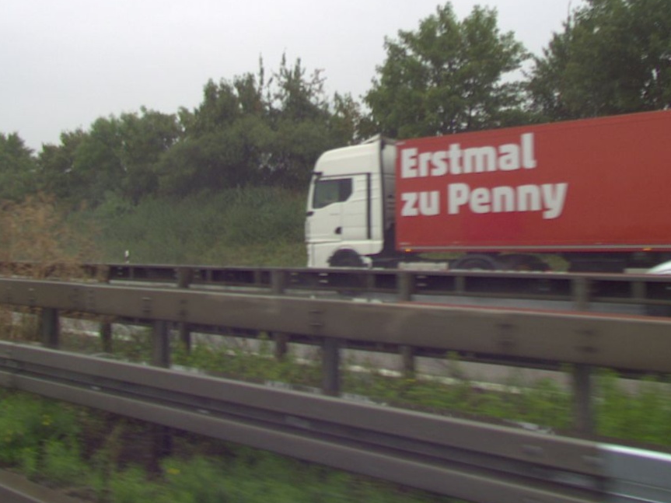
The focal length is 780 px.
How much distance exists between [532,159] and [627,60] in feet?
50.0

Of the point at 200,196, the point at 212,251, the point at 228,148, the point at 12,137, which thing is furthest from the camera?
the point at 12,137

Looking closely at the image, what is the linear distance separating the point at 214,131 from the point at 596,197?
3176 cm

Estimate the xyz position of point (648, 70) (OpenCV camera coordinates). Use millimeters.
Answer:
(11842, -6691, 29940)

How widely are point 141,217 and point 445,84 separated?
19.7 meters

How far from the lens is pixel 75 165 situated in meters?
51.9

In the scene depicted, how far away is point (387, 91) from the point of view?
130ft

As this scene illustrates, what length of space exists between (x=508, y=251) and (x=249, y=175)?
91.3 ft

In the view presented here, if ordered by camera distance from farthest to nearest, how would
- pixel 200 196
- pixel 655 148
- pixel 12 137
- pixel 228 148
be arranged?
1. pixel 12 137
2. pixel 200 196
3. pixel 228 148
4. pixel 655 148

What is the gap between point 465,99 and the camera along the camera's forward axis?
3414 cm

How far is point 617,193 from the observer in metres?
15.2

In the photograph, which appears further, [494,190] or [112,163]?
[112,163]

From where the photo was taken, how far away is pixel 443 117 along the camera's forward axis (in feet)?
117

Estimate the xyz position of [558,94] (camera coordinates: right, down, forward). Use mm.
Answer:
(9790, -6740, 34495)

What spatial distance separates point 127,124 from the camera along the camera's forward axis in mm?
51998

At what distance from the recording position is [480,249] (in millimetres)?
17085

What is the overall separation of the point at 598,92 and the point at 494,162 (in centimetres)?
1604

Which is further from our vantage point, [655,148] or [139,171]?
[139,171]

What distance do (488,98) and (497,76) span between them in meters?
2.35

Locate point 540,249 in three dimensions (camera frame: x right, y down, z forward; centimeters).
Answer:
(421, -6, 1621)

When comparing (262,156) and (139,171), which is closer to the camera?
(262,156)

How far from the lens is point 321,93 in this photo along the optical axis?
46875mm

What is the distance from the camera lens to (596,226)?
1548 cm
